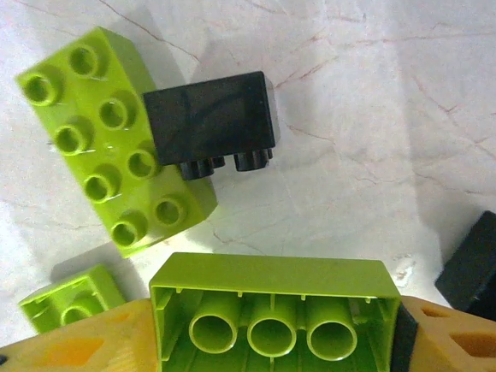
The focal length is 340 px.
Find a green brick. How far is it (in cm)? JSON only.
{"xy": [88, 292], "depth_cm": 12.6}
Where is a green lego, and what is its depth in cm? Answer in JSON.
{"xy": [84, 91], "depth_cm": 9.7}
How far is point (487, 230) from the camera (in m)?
0.106
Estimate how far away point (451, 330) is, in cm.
7.1
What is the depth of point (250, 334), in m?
0.083
